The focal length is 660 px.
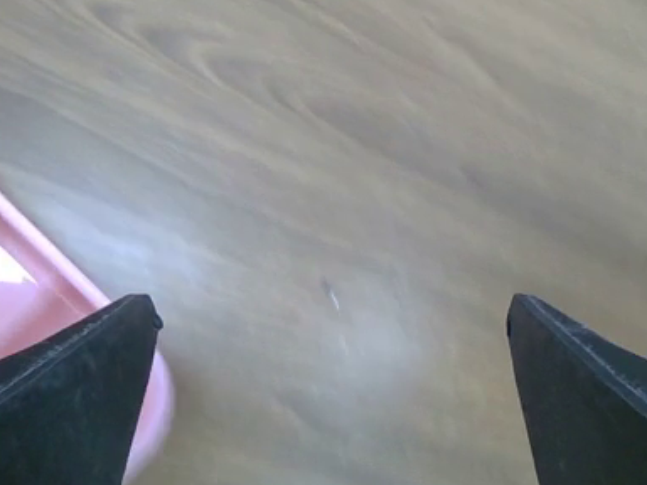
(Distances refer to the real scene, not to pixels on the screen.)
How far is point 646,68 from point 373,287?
234 millimetres

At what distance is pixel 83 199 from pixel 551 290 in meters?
0.253

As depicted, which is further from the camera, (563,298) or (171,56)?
(563,298)

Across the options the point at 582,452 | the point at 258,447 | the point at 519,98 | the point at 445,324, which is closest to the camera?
the point at 582,452

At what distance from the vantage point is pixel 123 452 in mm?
133

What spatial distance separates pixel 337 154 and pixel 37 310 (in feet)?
0.537

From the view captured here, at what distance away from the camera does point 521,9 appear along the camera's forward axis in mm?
392

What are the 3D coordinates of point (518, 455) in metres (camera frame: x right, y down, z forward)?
(0.105, 0.114, 0.351)

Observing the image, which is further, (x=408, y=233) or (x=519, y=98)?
(x=519, y=98)

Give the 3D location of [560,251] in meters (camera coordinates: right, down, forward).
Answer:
(0.137, 0.005, 0.374)

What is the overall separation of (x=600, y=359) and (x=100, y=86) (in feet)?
0.946

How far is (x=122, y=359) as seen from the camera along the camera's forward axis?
133mm

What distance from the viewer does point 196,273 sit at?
0.325 metres

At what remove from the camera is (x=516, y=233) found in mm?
369

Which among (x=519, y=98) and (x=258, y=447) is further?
(x=519, y=98)

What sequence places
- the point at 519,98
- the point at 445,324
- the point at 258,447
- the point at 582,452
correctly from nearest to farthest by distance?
the point at 582,452 < the point at 258,447 < the point at 445,324 < the point at 519,98

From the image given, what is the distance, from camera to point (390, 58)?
14.42 inches

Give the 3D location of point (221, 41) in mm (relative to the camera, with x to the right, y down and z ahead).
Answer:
(-53, -105, 344)

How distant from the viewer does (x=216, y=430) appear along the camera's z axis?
1.038 feet

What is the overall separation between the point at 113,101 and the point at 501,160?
21.1cm

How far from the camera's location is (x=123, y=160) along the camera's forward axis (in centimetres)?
32.4

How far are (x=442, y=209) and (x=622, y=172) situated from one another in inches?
4.89

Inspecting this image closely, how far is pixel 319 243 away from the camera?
1.120 feet
